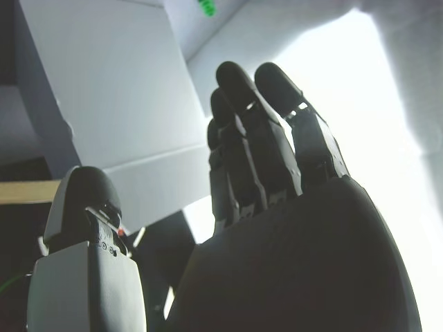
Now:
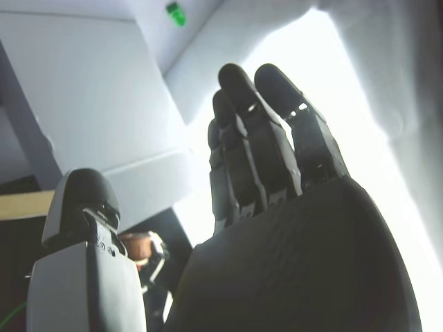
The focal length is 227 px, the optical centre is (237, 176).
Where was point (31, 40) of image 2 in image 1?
[56, 17]
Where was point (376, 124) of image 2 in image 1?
[410, 138]
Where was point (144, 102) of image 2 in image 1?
[167, 93]
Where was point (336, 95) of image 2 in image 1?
[369, 103]
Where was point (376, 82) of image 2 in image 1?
[416, 93]
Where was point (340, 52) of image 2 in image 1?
[380, 58]
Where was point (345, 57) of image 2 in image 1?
[384, 64]
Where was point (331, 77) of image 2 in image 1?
[366, 84]
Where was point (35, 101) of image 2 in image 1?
[57, 83]
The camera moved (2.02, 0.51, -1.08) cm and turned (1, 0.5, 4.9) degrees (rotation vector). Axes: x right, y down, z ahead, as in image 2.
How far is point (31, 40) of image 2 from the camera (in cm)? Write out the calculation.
Match in image 1: (56, 17)
Lens distortion: too large to triangulate
Depth by eye ≈ 20.4 cm
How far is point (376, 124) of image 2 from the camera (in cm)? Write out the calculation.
Match in image 1: (410, 138)
Lens distortion: small
Without the rotation = (410, 138) rotated by (-1, -0.5, -4.9) degrees = (403, 128)
Disparity in x = 403 - 376 = 27 px
Pixels from centre = 403 - 237 = 166 px
Depth = (focal length · move right - pixels from centre · move ahead) / disparity = (227 · 2.02 - 166 · (-1.08)) / 27 = (458.54 - (-179.28)) / 27 = 637.82 / 27 = 23.6 cm
